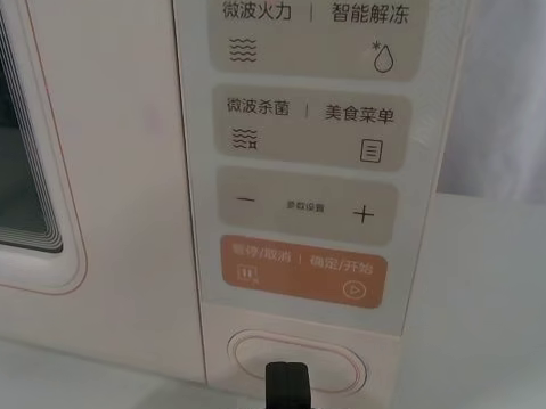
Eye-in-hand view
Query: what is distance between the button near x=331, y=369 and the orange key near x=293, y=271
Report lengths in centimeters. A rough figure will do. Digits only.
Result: 5
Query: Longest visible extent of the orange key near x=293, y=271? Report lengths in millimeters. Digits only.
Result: 58
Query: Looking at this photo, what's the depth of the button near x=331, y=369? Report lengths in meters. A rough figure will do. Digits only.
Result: 0.18
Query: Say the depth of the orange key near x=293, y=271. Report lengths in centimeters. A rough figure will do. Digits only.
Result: 16
